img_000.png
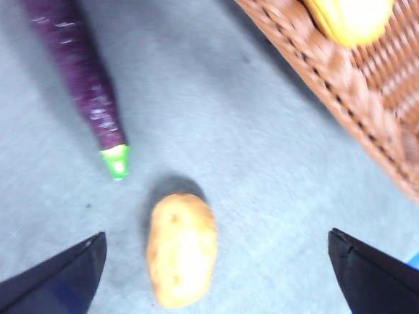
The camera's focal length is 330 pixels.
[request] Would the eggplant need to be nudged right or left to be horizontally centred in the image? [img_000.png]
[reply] right
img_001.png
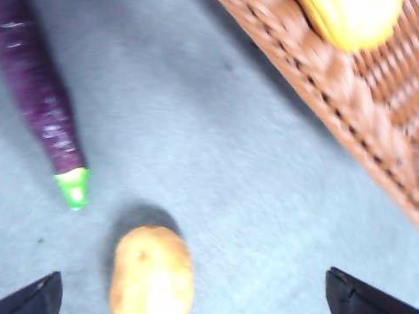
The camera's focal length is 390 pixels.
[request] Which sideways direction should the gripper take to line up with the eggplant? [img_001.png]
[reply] left
